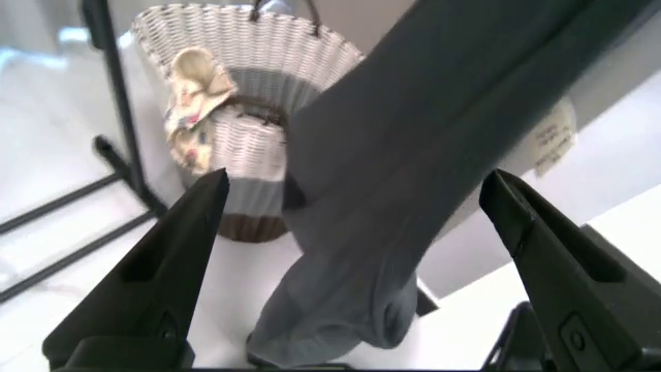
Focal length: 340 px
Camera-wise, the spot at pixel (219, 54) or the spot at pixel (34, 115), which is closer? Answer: The spot at pixel (219, 54).
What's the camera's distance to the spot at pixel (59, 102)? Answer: 36.8 inches.
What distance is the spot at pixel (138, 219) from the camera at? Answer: 32.1 inches.
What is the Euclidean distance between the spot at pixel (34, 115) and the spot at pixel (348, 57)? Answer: 33.8 inches.
